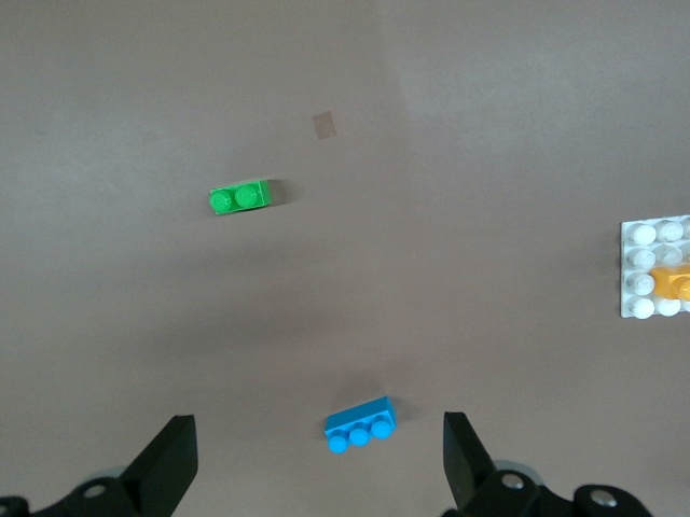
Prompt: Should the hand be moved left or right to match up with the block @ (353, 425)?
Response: Right for the block @ (353, 425).

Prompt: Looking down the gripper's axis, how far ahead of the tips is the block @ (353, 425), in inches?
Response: Still 15.1 in.

